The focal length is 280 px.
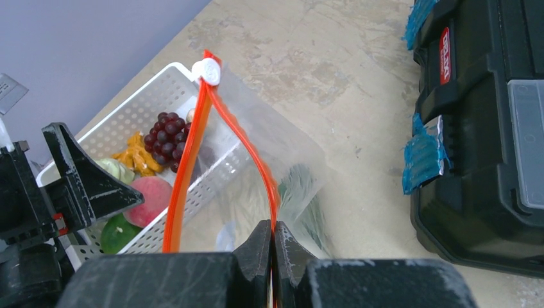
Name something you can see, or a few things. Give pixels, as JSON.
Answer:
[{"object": "thin orange-red zipper strip", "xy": [183, 173]}]

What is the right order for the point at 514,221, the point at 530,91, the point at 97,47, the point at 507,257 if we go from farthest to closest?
the point at 97,47 > the point at 507,257 > the point at 530,91 > the point at 514,221

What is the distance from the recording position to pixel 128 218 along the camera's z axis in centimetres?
37.5

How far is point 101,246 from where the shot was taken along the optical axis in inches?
16.06

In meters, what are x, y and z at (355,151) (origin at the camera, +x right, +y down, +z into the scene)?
(0.123, -0.009, 0.439)

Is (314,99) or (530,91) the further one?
(314,99)

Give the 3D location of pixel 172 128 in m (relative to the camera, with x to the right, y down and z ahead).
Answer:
(-0.160, -0.044, 0.428)

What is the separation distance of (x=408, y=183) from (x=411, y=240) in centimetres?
10.3

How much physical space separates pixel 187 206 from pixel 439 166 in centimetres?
32.7

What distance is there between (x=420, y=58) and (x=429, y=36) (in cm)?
2.6

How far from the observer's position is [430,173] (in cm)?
27.2

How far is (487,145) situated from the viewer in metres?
0.219

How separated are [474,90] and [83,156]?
373mm

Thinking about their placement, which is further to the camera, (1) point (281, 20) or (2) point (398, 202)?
(1) point (281, 20)

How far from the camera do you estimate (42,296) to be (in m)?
0.315

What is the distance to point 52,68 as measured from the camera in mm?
499

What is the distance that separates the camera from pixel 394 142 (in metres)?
0.432

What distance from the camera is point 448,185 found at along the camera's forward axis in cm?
24.3
